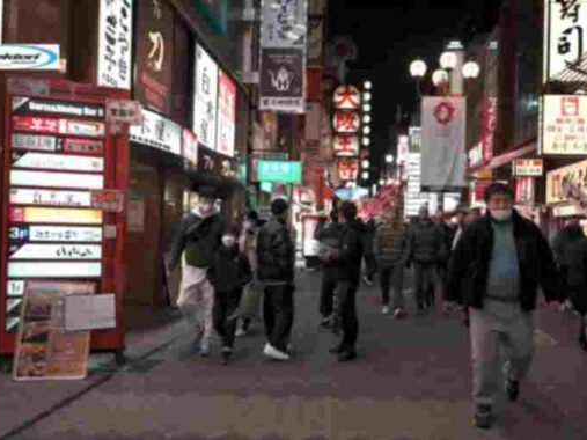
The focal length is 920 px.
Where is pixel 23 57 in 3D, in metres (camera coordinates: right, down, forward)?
(-2.41, -1.45, 8.27)

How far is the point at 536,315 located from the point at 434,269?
2072 mm

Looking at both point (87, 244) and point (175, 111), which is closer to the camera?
point (87, 244)

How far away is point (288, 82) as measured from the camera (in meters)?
24.4

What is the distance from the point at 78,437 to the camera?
6677mm

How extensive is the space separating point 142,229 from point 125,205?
586 cm

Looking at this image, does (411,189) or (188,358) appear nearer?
(188,358)

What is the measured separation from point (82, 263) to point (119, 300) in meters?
0.55

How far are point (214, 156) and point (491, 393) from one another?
1405 cm

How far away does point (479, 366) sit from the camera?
7.02 m

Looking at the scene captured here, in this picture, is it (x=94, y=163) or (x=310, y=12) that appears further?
(x=310, y=12)

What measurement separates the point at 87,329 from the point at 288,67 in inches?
639

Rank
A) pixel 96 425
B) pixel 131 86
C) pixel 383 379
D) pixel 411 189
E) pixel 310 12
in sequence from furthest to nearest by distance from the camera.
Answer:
pixel 411 189, pixel 310 12, pixel 131 86, pixel 383 379, pixel 96 425

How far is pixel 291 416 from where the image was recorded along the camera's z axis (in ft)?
24.4

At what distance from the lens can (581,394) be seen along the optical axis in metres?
8.60

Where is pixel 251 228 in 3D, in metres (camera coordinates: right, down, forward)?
(-0.55, 0.12, 12.25)

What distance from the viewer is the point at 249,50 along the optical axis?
1051 inches

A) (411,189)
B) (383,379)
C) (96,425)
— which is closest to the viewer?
(96,425)

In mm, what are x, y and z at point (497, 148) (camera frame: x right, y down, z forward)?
(10065, -3518, 45227)

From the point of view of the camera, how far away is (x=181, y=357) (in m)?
10.7

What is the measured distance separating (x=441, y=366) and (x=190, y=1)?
10.3 m

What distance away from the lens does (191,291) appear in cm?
1071

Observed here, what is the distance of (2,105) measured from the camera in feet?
29.8
